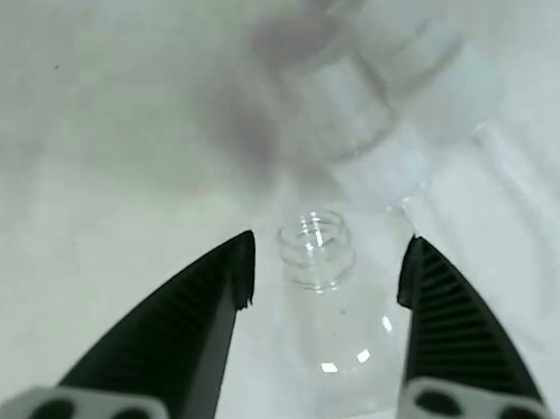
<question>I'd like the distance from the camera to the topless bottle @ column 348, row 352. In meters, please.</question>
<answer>about 0.17 m</answer>
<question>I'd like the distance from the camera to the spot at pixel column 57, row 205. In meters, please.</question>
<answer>about 0.15 m</answer>
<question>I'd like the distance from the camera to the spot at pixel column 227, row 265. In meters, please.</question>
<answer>about 0.12 m</answer>
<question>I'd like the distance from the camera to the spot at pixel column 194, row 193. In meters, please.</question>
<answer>about 0.14 m</answer>
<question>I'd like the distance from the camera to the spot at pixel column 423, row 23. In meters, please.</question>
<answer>about 0.12 m</answer>
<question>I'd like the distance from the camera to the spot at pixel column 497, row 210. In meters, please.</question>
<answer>about 0.14 m</answer>
